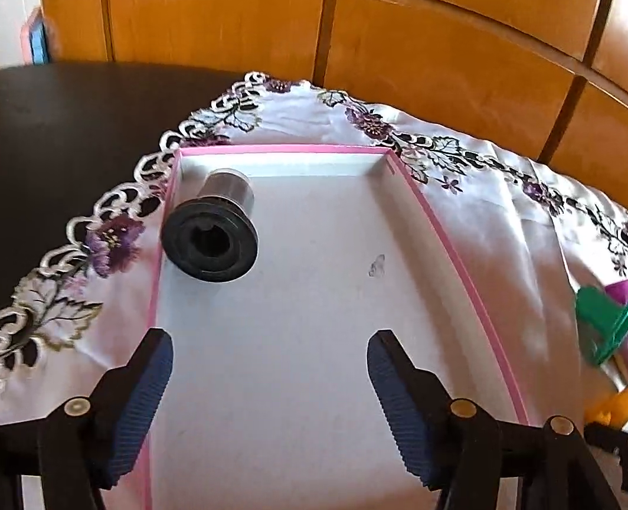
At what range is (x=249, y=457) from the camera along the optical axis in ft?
0.52

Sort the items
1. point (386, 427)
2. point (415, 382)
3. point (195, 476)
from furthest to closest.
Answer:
point (386, 427) > point (195, 476) > point (415, 382)

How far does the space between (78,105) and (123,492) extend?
46.2 cm

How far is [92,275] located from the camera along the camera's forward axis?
0.711ft

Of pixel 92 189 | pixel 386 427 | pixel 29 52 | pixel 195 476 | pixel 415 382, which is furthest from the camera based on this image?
pixel 29 52

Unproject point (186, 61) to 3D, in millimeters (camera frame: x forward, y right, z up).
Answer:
(508, -203, 319)

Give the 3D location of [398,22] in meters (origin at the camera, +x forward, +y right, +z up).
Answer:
(0.411, 0.125, 0.310)

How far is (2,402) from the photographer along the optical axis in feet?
0.46

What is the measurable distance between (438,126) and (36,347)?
497 millimetres

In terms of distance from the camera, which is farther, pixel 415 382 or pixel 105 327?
pixel 105 327

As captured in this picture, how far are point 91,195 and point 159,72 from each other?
30.6 centimetres

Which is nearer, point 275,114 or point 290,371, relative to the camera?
point 290,371

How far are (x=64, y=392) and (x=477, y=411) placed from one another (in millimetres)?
201

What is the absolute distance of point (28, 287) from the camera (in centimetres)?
19.9

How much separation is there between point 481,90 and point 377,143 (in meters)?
0.22

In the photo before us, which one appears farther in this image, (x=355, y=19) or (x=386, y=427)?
(x=355, y=19)

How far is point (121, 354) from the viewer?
0.18 meters

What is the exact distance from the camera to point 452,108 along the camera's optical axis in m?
0.48

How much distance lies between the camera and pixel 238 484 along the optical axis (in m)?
0.15

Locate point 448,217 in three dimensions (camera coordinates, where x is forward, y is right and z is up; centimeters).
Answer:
(31.4, 12.3, 3.3)

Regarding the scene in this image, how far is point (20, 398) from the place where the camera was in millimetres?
148

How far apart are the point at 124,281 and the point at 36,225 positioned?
115 millimetres

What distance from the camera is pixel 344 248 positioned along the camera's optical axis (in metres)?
0.26
